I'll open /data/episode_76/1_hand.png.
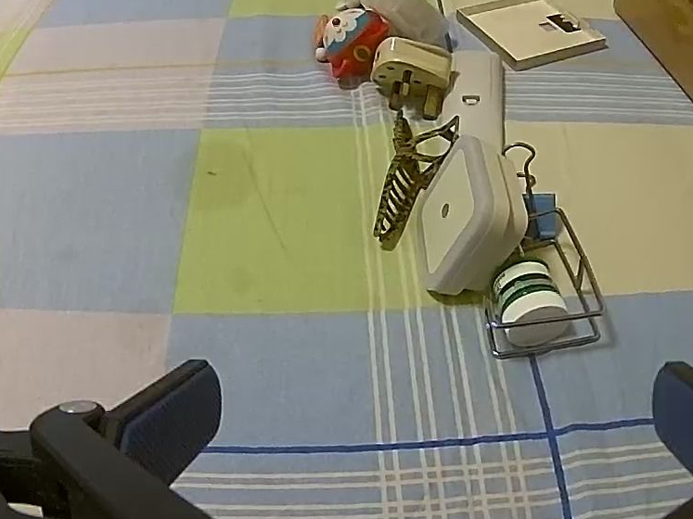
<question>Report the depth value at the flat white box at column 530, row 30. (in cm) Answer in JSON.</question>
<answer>{"estimate_cm": 53.0}</answer>
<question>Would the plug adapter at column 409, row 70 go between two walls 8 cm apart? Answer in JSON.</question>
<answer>{"estimate": true}</answer>
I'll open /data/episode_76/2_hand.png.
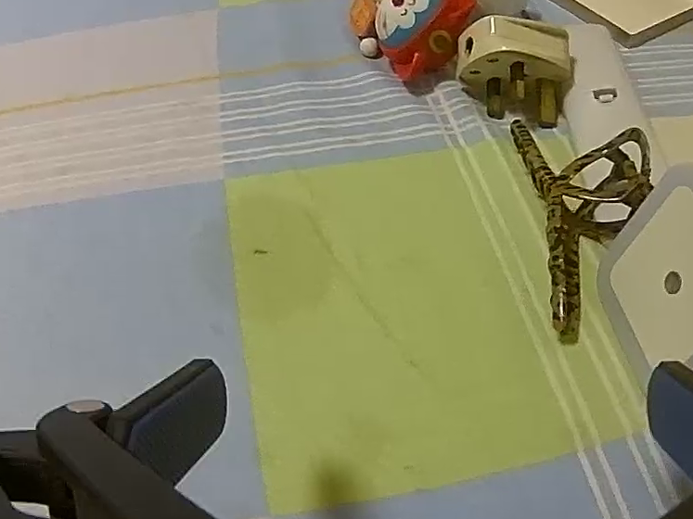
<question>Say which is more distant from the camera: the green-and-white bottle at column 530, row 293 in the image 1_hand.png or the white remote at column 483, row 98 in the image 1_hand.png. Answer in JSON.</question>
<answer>{"estimate": "white remote"}</answer>
